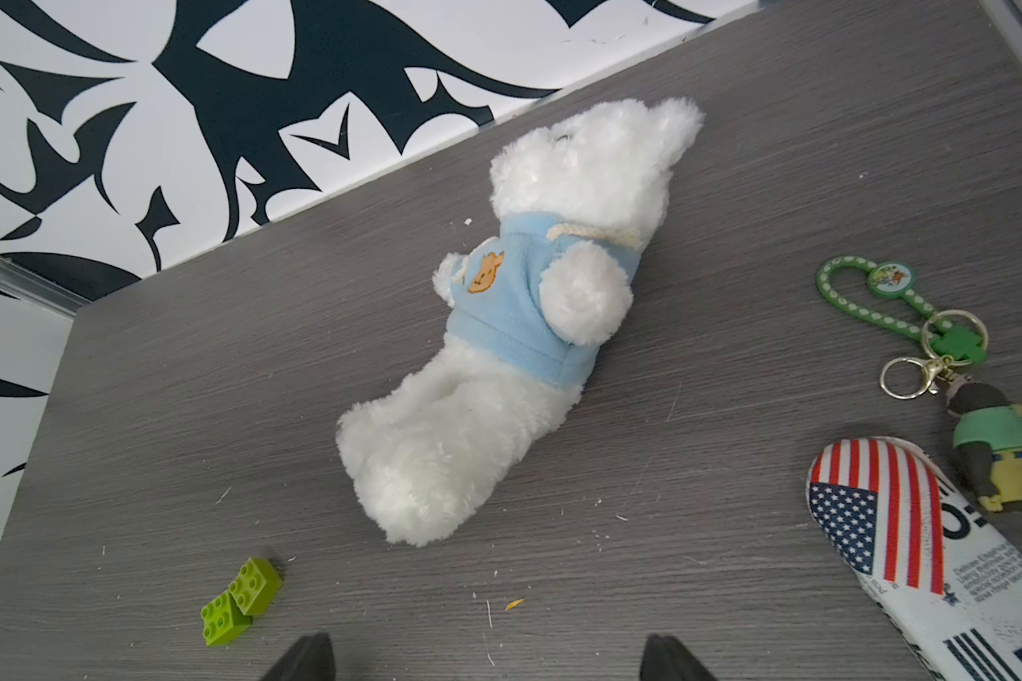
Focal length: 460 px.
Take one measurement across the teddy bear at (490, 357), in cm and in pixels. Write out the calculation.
True size: about 28.3 cm
Edge pixels: (386, 534), (641, 101)
Size in the image = sqrt((641 - 386)^2 + (534 - 101)^2) = 503 px
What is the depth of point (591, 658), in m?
0.28
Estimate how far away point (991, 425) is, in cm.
22.8
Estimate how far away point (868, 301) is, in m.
0.29
